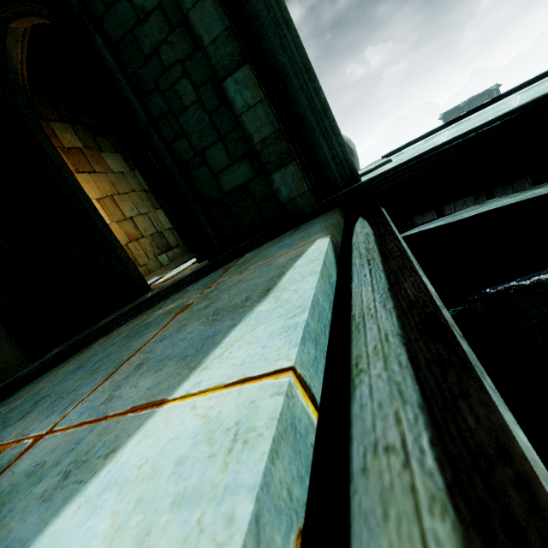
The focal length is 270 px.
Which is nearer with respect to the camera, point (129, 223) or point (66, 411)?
point (66, 411)

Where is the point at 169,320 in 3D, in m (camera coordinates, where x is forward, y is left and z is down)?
(2.30, 0.88, 0.39)

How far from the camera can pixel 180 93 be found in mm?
3510

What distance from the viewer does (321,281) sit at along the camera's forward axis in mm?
1426

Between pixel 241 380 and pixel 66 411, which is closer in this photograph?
pixel 241 380

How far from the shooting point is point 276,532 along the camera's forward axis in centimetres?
50

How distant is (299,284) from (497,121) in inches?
108

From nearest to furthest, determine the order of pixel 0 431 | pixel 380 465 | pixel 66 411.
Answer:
pixel 380 465
pixel 66 411
pixel 0 431

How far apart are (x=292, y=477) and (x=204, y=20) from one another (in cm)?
423

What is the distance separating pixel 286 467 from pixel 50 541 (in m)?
0.60

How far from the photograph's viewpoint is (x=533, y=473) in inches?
18.5

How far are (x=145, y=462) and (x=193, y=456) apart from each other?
179mm

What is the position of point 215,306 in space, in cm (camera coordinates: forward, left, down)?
(193, 41, 23)

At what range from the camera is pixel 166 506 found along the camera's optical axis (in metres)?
0.57

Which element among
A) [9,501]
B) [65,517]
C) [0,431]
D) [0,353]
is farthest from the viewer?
[0,353]

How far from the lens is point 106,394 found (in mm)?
1405

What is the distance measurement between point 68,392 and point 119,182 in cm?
853

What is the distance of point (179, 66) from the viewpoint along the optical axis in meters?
3.40

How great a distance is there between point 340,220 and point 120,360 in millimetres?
2474

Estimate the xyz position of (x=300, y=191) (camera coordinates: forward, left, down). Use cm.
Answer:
(353, -35, -106)

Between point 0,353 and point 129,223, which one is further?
point 129,223

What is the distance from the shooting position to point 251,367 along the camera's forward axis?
92 centimetres

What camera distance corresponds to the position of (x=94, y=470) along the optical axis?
0.83 meters
